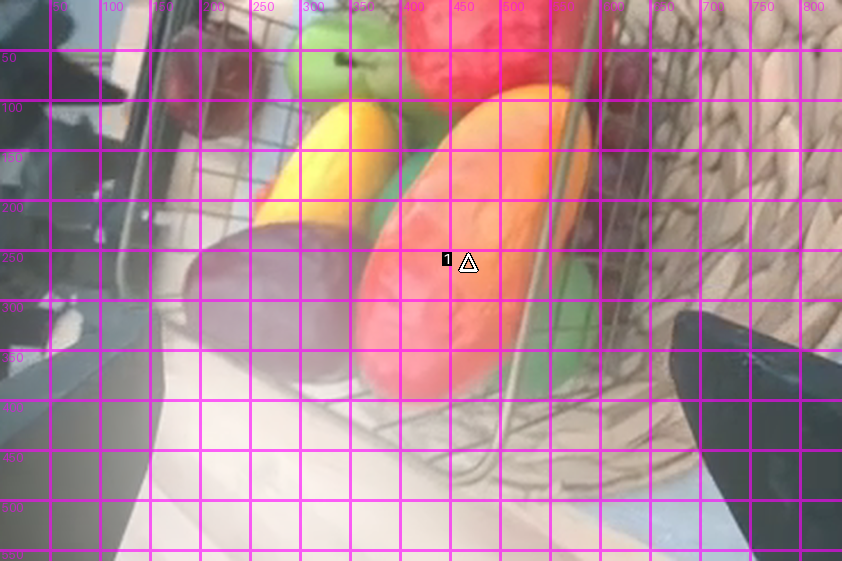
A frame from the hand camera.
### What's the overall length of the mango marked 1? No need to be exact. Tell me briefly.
Roughly 109 millimeters.

